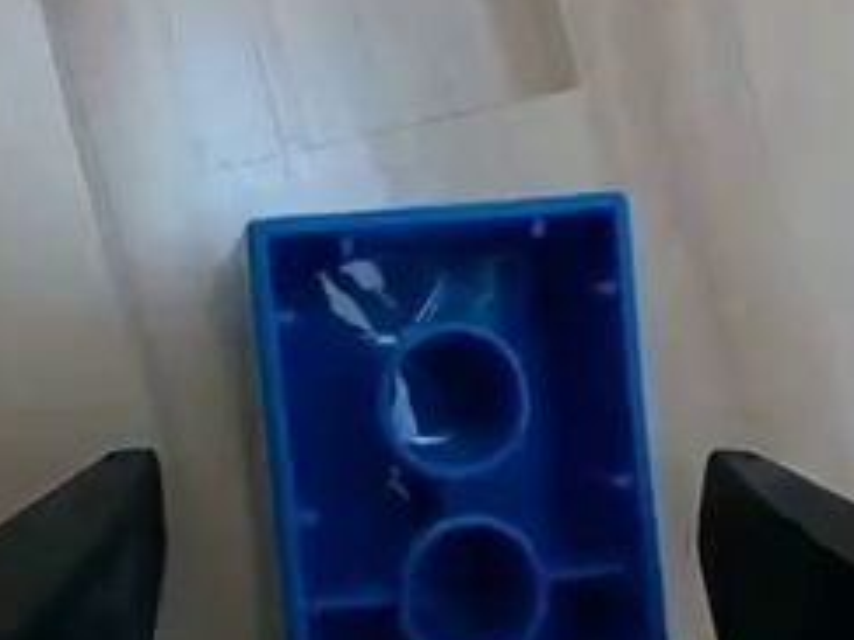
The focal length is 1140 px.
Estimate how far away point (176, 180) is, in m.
0.112
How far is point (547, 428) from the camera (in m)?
0.096
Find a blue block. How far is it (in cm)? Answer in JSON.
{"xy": [442, 313], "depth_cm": 9.6}
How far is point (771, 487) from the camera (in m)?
0.095
